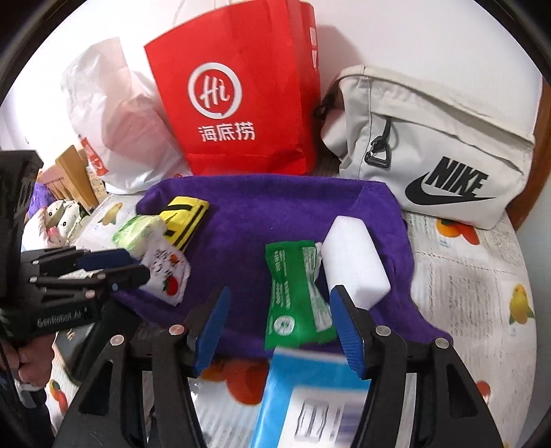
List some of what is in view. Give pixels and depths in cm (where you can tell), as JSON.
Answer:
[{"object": "white sponge", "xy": [355, 261], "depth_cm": 16.1}, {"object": "purple towel", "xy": [276, 220], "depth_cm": 26.9}, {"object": "white snack packet", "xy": [165, 275], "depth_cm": 19.8}, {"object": "desk", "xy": [475, 293]}, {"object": "green sachet", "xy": [296, 296], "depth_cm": 17.8}]

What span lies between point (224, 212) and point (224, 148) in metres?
0.10

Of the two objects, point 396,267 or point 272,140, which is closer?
point 396,267

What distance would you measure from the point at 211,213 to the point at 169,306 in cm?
14.2

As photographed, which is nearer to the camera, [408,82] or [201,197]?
[408,82]

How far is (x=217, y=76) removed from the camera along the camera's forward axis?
20.4cm

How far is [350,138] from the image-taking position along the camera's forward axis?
0.804ft

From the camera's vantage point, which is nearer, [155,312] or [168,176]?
[155,312]

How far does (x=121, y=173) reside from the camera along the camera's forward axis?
301 millimetres

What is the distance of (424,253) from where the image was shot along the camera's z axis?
0.713 feet

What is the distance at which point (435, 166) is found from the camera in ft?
0.63

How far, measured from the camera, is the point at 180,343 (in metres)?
0.07

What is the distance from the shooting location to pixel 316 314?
0.16 metres

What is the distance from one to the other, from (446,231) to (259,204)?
0.27 meters

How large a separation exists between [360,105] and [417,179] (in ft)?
0.37

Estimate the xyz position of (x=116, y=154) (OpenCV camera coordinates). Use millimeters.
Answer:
(-281, -137, 262)

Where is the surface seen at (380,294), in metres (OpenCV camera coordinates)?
(0.077, 0.046, 0.145)

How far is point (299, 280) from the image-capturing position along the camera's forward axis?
0.19m
